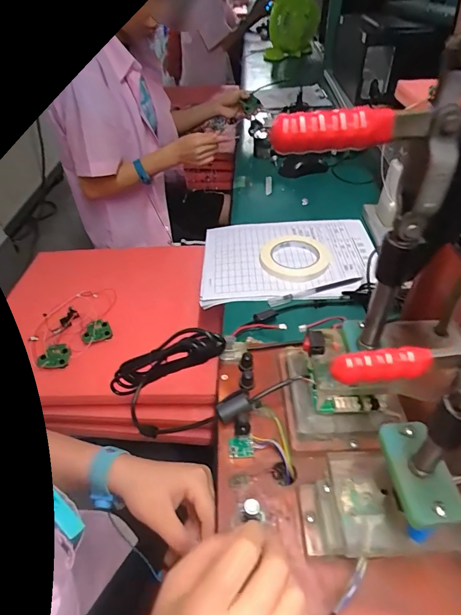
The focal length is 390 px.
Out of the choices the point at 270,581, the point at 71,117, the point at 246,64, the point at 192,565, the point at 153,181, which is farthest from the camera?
the point at 246,64

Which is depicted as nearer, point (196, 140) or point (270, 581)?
point (270, 581)

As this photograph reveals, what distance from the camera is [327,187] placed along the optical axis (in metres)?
0.837

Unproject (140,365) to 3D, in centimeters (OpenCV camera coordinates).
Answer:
(-10.0, 6.4, 43.6)

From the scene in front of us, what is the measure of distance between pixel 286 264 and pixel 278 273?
0.085ft

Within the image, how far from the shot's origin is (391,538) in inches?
10.09

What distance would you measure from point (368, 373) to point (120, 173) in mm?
845

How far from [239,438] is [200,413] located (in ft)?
1.097

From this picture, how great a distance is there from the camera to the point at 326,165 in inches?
34.52

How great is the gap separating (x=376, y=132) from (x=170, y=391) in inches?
20.81

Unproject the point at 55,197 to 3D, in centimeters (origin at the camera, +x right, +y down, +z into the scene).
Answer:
(-84.7, -53.2, 188.8)

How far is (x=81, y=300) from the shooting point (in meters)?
0.805

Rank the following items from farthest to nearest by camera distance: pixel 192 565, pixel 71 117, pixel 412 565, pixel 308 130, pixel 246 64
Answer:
pixel 246 64, pixel 71 117, pixel 412 565, pixel 192 565, pixel 308 130

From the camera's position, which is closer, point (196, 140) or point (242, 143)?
point (196, 140)

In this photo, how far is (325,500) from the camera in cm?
29.2

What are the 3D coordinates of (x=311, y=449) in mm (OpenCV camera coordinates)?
(69, 121, 334)

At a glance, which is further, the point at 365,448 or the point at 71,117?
the point at 71,117

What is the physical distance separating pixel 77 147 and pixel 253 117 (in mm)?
472

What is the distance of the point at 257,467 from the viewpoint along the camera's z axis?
0.329 meters

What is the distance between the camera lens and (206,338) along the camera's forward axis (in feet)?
1.245

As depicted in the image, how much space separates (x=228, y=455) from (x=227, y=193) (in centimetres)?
104.8

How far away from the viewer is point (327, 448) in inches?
13.10

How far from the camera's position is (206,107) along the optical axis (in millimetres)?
990
